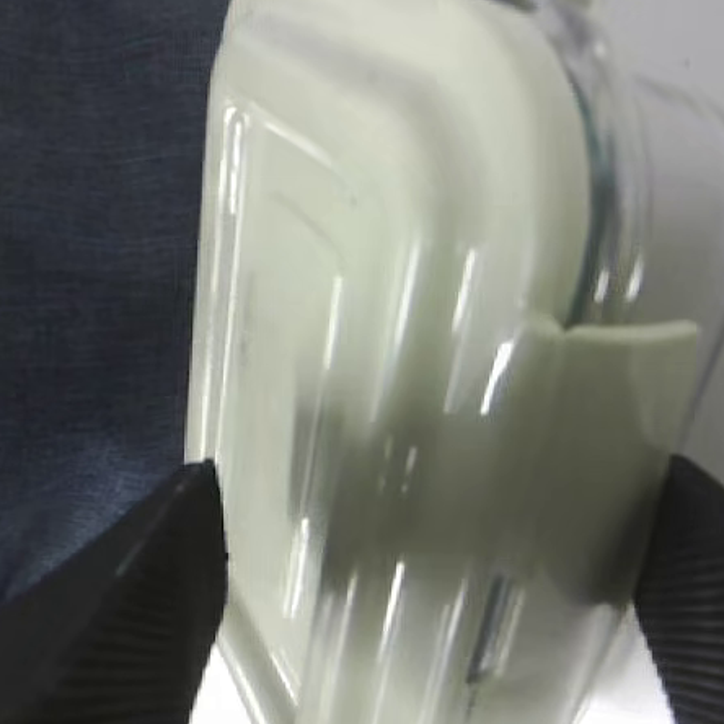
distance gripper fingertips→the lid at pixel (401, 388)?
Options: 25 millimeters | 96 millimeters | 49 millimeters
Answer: 25 millimeters
